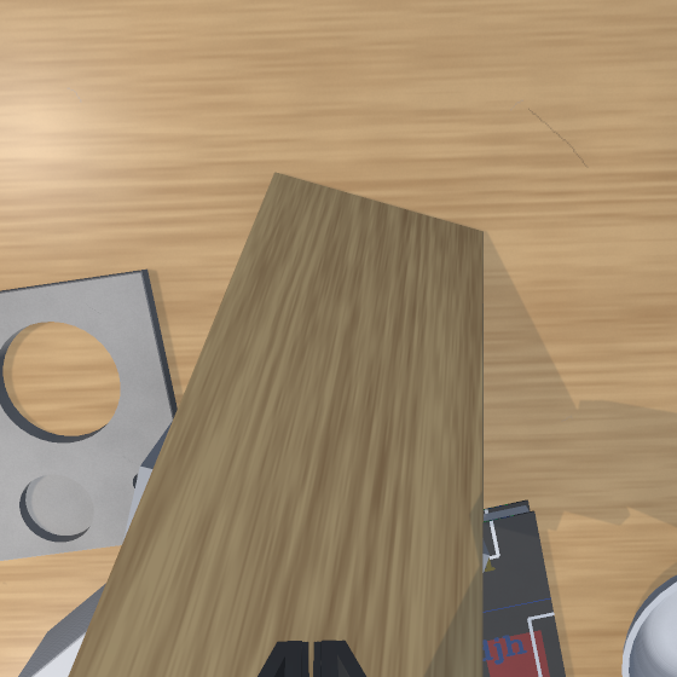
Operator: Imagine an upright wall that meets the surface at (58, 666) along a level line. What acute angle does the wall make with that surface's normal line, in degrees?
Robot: 1
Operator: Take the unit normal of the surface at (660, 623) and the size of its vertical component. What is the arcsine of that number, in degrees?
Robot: 89
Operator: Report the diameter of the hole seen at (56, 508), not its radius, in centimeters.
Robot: 3.3
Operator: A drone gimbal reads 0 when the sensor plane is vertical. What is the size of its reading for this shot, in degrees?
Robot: 77
